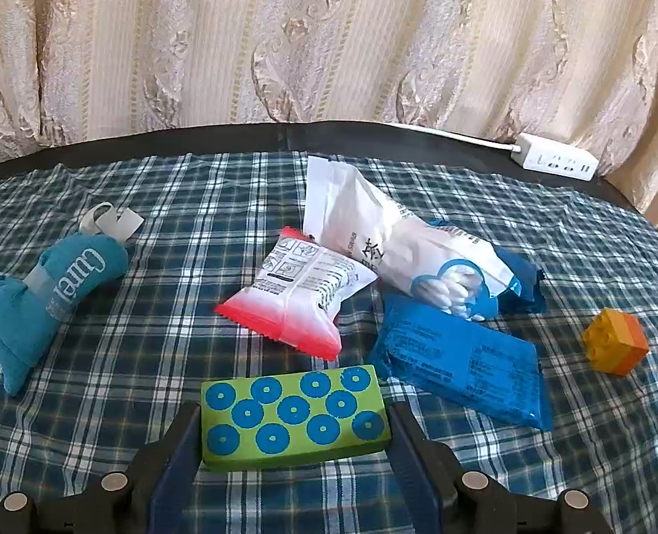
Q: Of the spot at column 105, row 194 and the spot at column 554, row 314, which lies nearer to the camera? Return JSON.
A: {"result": "spot at column 554, row 314"}
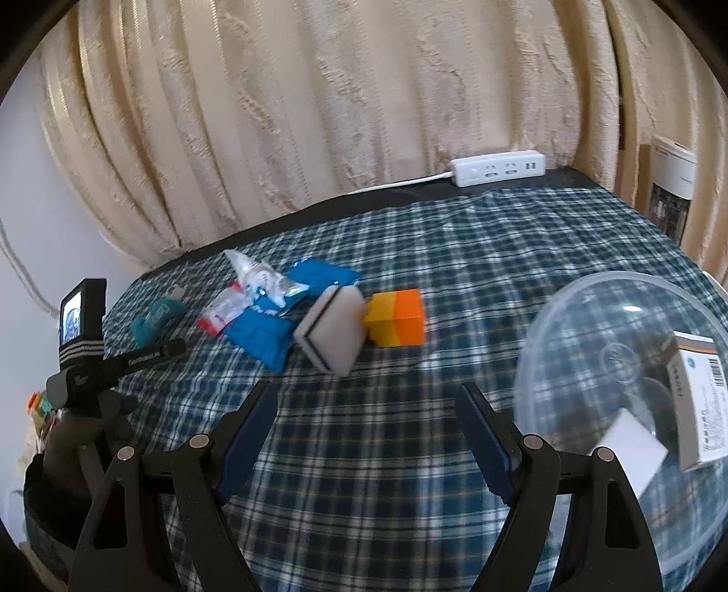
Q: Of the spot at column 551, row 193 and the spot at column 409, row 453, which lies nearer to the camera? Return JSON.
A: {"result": "spot at column 409, row 453"}
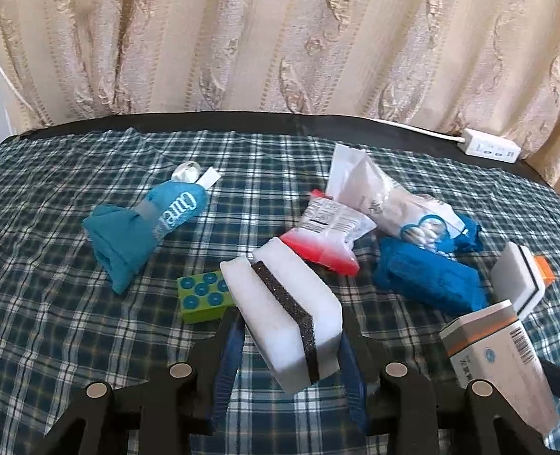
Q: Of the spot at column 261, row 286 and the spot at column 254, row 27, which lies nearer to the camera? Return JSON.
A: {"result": "spot at column 261, row 286"}
